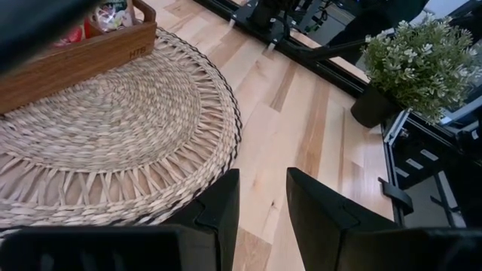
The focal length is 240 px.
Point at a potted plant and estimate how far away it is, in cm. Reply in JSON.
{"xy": [422, 63], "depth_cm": 38.5}
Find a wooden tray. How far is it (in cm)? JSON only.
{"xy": [65, 65], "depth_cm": 26.2}
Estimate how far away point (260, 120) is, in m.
0.40
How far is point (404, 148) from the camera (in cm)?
62.6
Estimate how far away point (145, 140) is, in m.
0.28
